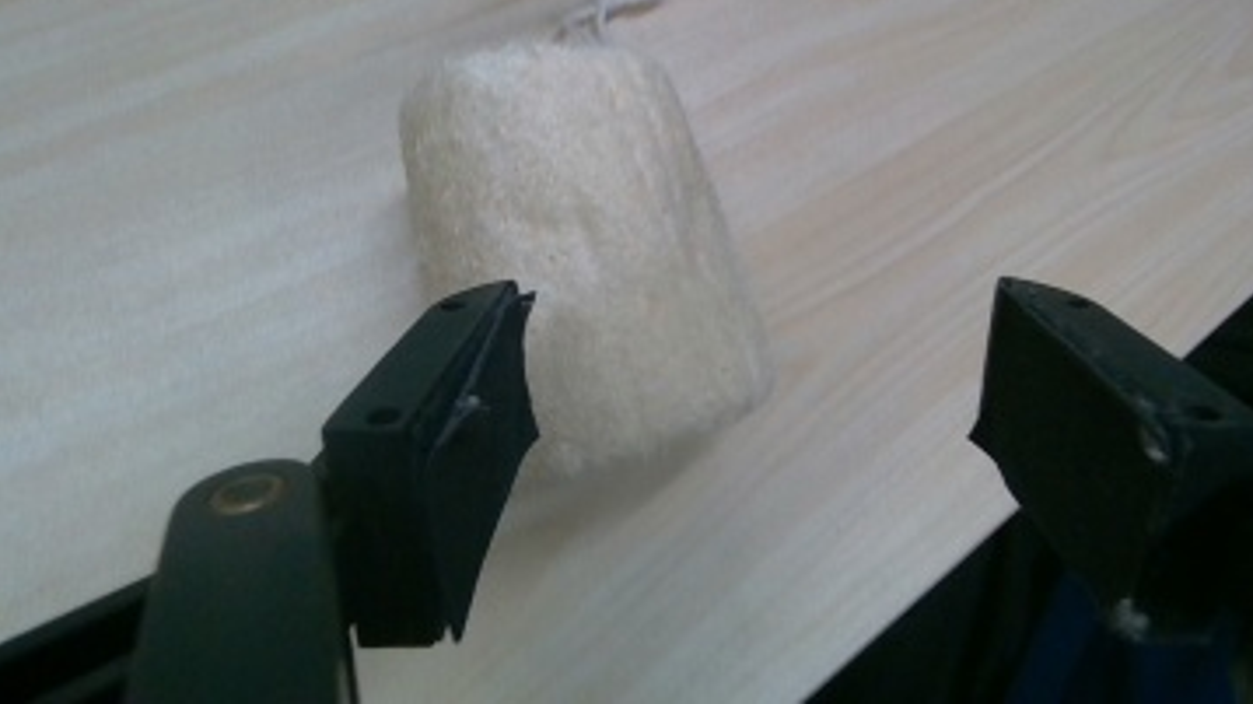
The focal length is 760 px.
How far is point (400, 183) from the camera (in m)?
0.178
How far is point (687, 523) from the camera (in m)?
0.189
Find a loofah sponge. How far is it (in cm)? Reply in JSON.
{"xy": [561, 187], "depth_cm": 13.1}
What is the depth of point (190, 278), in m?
0.159
